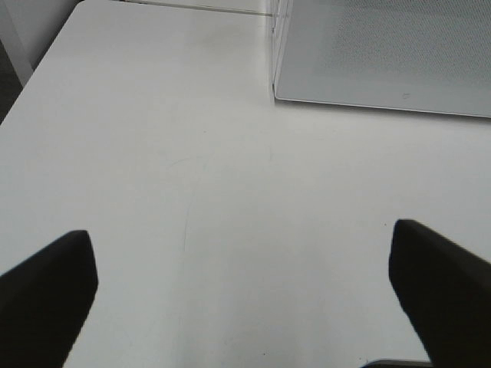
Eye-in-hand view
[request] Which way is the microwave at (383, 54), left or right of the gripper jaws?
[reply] From what I can see, right.
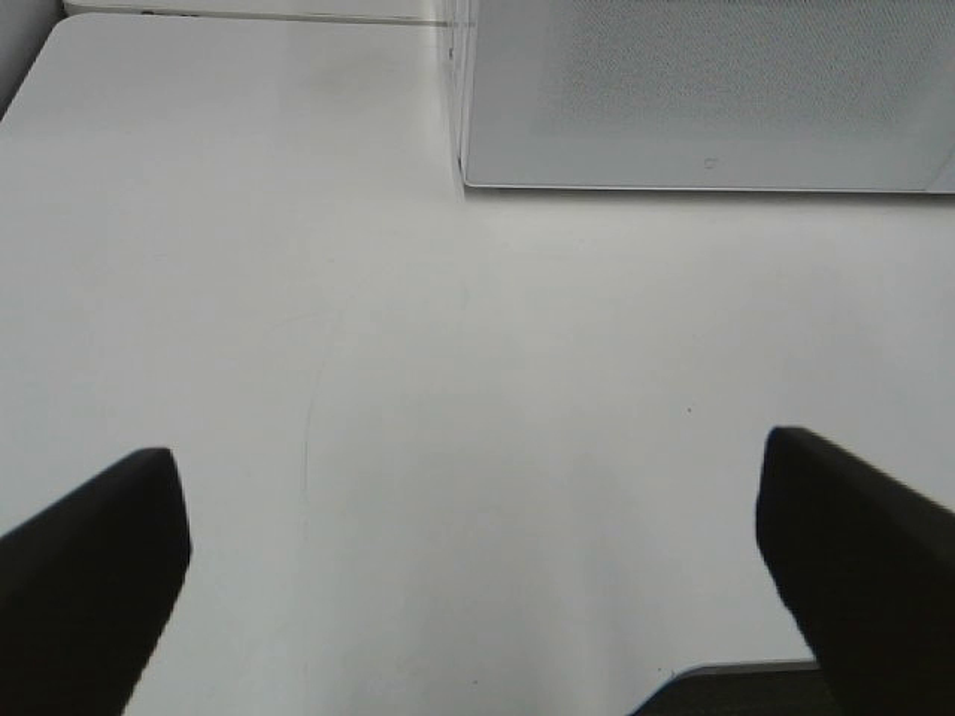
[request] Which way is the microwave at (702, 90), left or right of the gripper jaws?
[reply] From what I can see, right.
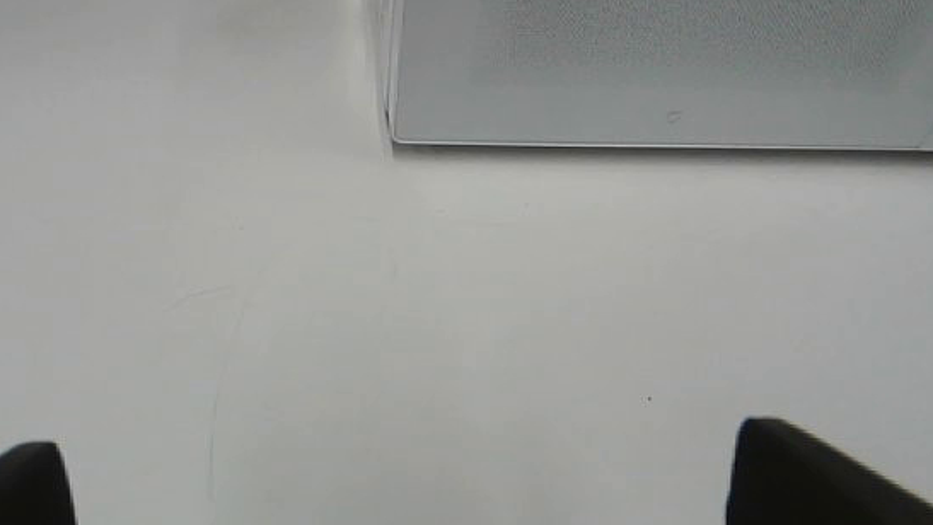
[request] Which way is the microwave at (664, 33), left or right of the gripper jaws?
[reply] From what I can see, right.
